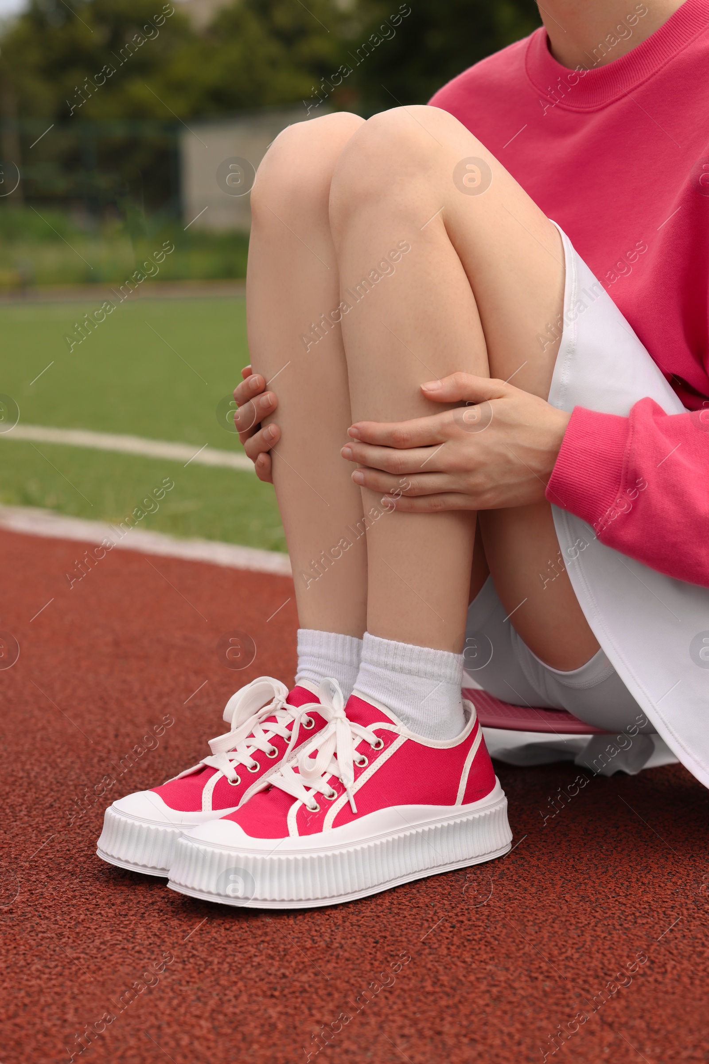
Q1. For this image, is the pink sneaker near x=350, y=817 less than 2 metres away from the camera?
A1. Yes

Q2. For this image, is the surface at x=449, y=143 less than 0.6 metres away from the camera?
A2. No

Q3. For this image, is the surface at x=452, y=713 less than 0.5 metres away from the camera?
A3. No

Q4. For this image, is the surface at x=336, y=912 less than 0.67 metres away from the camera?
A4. No

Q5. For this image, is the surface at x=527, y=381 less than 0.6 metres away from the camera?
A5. No

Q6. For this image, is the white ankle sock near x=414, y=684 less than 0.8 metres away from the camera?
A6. No

